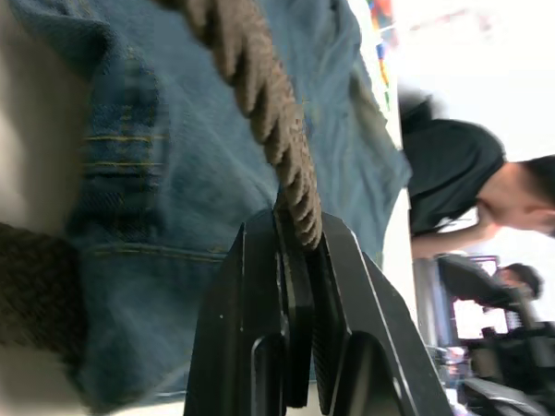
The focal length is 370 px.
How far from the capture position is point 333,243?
0.233 feet

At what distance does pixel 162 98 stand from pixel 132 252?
0.046 metres

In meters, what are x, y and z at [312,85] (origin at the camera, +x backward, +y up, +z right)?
(-0.269, 0.090, 0.025)

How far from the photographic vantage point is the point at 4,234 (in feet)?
0.279

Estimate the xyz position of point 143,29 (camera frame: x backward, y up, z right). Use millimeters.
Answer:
(-126, 63, -47)

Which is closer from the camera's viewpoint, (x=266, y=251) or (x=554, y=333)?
(x=266, y=251)

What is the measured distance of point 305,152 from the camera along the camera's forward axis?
0.061 meters

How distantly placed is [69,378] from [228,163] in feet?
0.281

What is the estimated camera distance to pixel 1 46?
92 millimetres

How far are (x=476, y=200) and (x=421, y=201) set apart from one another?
0.467 ft

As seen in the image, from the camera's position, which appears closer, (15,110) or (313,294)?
(313,294)

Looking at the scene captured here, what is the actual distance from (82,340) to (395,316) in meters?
0.081

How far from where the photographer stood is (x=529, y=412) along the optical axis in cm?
19.4

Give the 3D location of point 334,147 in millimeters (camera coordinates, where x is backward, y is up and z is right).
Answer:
(-303, 50, 47)

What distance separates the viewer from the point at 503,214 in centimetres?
92.9

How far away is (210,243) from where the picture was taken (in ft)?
0.419

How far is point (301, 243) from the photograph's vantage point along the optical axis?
0.070m

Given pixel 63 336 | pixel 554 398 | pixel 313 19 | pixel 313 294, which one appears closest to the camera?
pixel 313 294

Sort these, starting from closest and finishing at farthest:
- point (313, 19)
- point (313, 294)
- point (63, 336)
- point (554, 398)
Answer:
1. point (313, 294)
2. point (63, 336)
3. point (554, 398)
4. point (313, 19)

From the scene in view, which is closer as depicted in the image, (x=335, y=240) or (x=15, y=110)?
(x=335, y=240)

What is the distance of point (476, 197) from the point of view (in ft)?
3.091

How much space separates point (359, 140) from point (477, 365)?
0.771 feet
